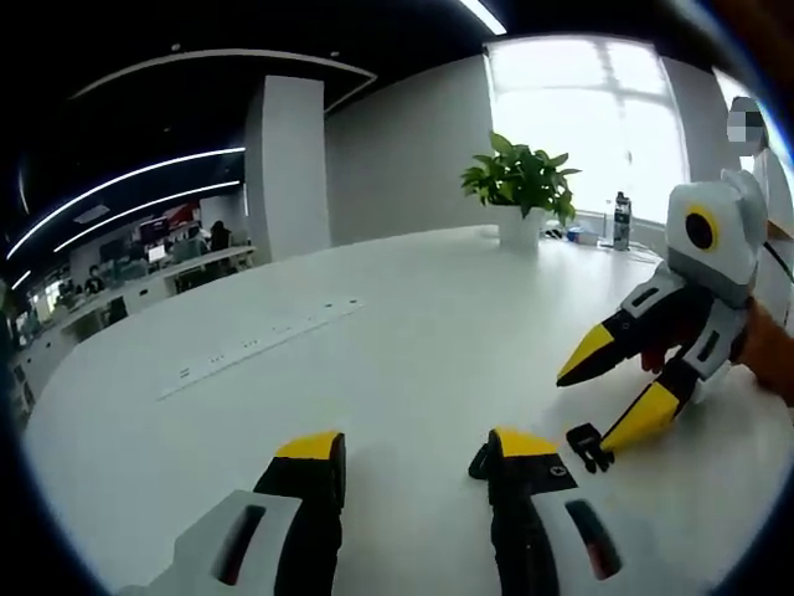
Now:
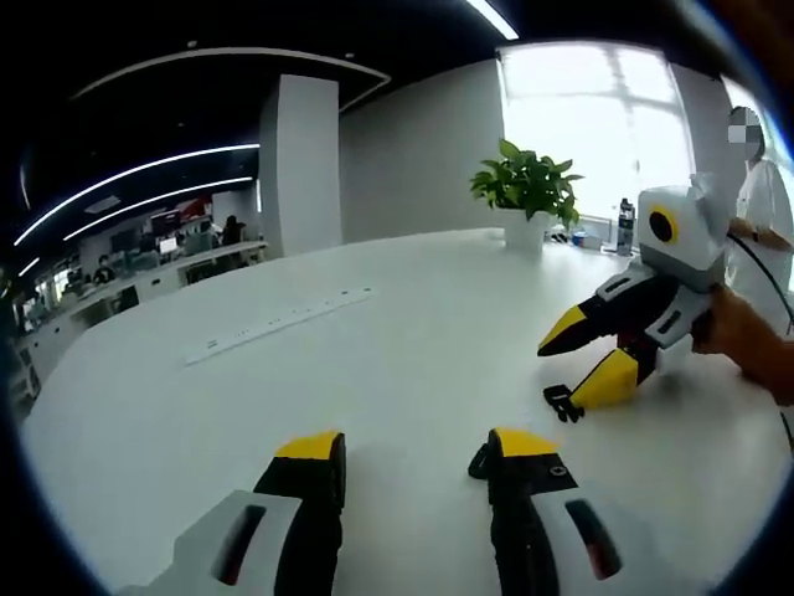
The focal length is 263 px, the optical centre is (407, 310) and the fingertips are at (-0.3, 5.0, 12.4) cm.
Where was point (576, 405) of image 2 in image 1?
[605, 450]
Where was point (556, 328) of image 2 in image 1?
[578, 353]
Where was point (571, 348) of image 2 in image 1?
[594, 374]
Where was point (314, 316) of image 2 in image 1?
[308, 329]
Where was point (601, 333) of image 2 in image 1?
[627, 355]
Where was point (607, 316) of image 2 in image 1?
[635, 335]
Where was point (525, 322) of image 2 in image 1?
[520, 321]
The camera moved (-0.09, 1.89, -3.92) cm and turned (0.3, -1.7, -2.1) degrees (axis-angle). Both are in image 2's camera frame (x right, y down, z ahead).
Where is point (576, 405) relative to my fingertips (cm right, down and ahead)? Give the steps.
In image 1: (605, 450)
Lens distortion: too large to triangulate
Estimated depth ≈ 13.3 cm
Right of the camera ≈ 10.7 cm
Down from the camera ≈ 6.0 cm
Offset = (right, down, depth) - fingertips = (10.7, 6.0, 13.3) - (-0.3, 5.0, 12.4) = (11.0, 1.0, 0.9) cm
Between the fingers? no
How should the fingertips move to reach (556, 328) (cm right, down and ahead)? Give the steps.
In image 1: (578, 353)
Lens distortion: too large to triangulate
Estimated depth ≈ 18.4 cm
Right of the camera ≈ 11.8 cm
Down from the camera ≈ 1.4 cm
Offset = (right, down, depth) - fingertips = (11.8, 1.4, 18.4) - (-0.3, 5.0, 12.4) = (12.1, -3.6, 6.0) cm
Between the fingers? no
